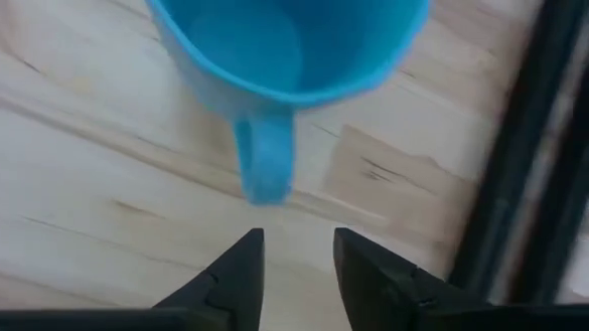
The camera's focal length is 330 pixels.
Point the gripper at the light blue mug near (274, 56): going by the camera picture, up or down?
up
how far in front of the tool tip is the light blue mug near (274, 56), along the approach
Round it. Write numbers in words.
ten centimetres
